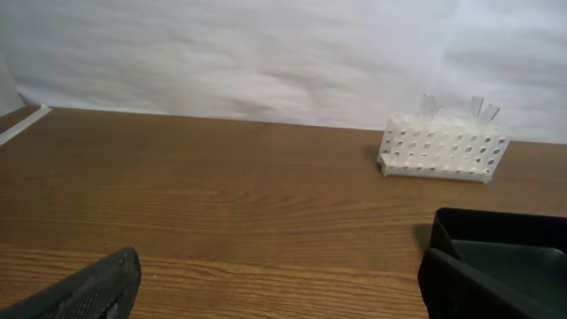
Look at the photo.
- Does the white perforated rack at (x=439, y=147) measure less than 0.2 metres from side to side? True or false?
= true
